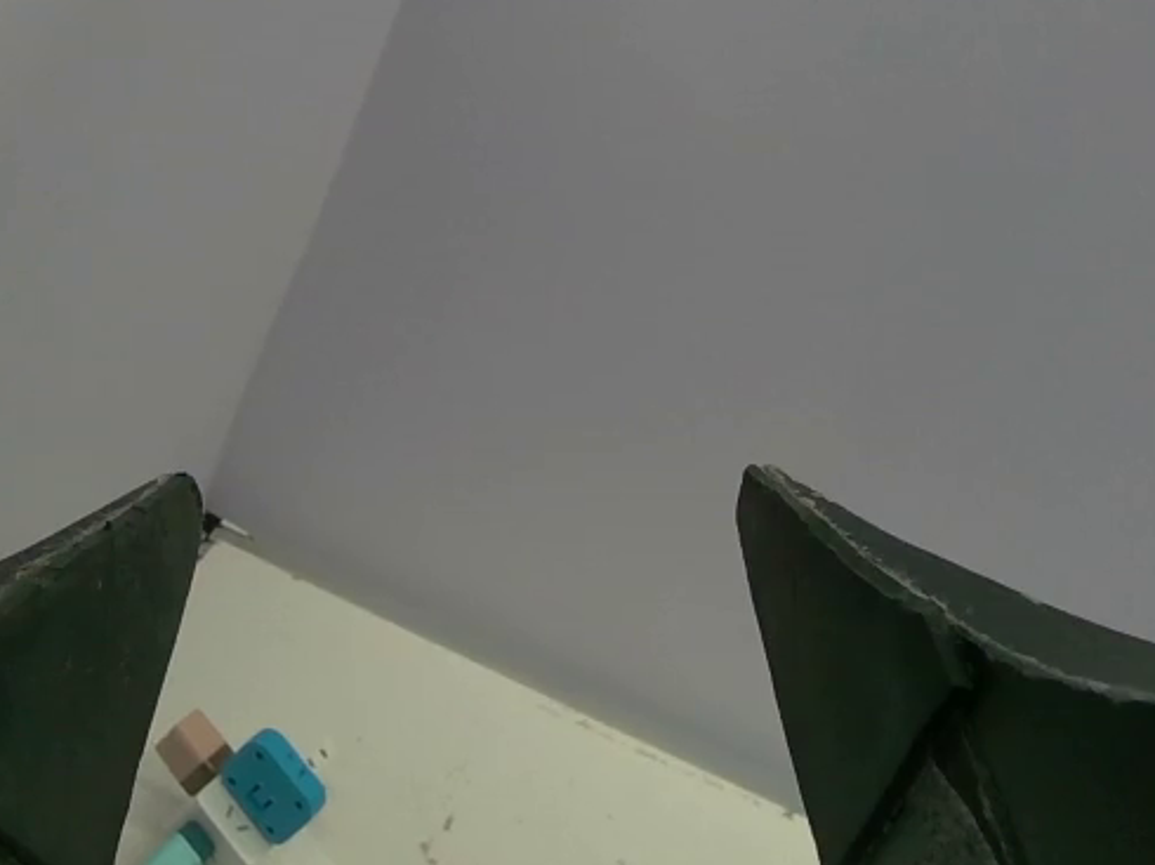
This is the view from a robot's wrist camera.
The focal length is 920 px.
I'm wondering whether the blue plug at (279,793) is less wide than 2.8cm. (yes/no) no
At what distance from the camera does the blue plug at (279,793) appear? I'd say 23.1in.
